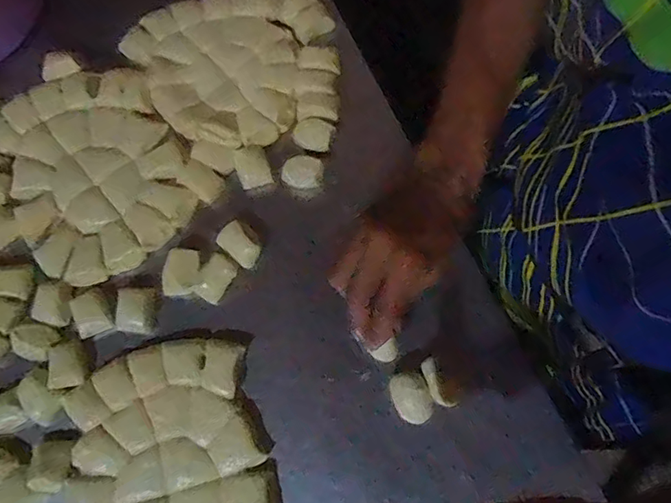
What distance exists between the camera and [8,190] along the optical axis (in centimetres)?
50.9

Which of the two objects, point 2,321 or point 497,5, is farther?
point 2,321

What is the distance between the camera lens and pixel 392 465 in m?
0.427

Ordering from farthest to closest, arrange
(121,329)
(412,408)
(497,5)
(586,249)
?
1. (121,329)
2. (412,408)
3. (497,5)
4. (586,249)

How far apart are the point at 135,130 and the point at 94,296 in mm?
165

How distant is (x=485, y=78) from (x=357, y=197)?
0.548 feet

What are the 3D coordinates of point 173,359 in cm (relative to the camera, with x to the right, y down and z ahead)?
(-13.9, 9.3, 45.4)

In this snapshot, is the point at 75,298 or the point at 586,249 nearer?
the point at 586,249

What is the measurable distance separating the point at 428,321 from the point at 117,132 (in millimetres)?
351

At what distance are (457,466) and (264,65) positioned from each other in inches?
16.12

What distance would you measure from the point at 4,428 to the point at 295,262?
28.2 cm

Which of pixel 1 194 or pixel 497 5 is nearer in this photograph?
pixel 497 5

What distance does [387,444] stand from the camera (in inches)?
17.06

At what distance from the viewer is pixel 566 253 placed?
0.337m

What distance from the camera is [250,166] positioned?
50.2 centimetres

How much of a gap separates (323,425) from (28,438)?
25.7 cm

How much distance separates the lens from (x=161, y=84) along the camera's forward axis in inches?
20.53

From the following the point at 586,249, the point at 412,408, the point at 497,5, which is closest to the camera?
the point at 586,249

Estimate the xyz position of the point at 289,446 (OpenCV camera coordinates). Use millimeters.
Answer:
(-39, 164, 438)

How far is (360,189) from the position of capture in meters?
0.506

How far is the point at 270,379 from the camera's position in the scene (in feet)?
1.503

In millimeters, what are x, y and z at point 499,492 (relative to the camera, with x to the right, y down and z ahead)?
(129, 190, 403)

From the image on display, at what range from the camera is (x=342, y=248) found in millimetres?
490
